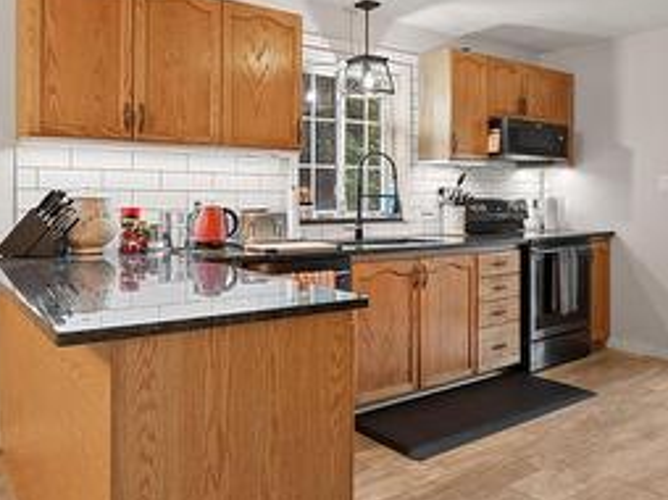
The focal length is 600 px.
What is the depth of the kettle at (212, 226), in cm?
306.2
